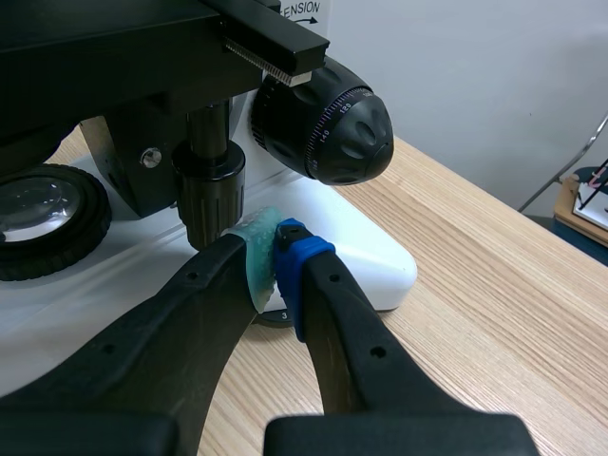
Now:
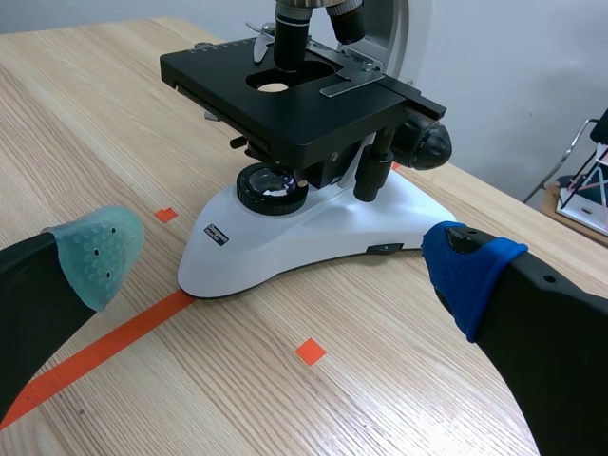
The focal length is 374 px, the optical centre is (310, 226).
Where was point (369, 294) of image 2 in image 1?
[241, 405]
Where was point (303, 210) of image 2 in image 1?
[91, 263]
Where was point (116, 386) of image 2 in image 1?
out of view
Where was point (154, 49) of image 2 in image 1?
out of view
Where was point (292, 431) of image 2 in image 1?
out of view
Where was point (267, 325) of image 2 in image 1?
out of view
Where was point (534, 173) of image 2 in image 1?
[548, 163]
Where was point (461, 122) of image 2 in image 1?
[464, 101]
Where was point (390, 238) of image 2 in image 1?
hidden
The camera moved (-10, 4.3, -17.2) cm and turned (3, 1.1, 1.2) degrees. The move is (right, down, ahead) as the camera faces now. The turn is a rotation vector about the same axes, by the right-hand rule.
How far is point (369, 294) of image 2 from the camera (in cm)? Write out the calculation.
Match in image 1: (241, 405)
Lens distortion: small
Corrected for the turn = (241, 405) rotated by (-3, -1.1, -1.2) degrees = (236, 432)
Parallax in y = 432 − 294 = 138 px
Pixels from centre = 432 − 226 = 206 px
Depth = (focal length × move down − pixels from centre × move ahead) / parallax = (374 × 4.3 − 206 × (-17.2)) / 138 = (1608.2 − (-3543.2)) / 138 = 5151.4 / 138 = 37.3 cm
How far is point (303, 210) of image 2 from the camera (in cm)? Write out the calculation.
Match in image 1: (91, 263)
Lens distortion: small
Corrected for the turn = (91, 263) rotated by (-3, -1.1, -1.2) degrees = (81, 288)
Parallax in x = 81 − 303 = -222 px
Pixels from centre = 81 − 310 = -229 px
Depth = (focal length × move right − pixels from centre × move ahead) / parallax = (374 × (-10) − (-229) × (-17.2)) / (-222) = (-3740 − 3938.8) / (-222) = -7678.8 / (-222) = 34.6 cm
